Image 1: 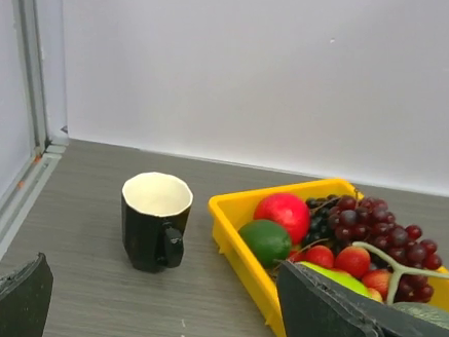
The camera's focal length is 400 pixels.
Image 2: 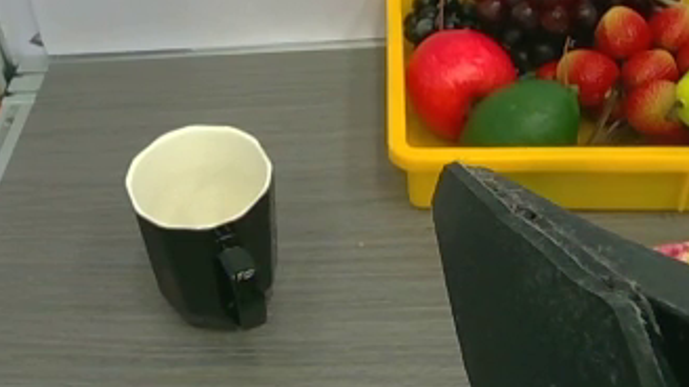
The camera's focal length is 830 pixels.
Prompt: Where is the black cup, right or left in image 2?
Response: left

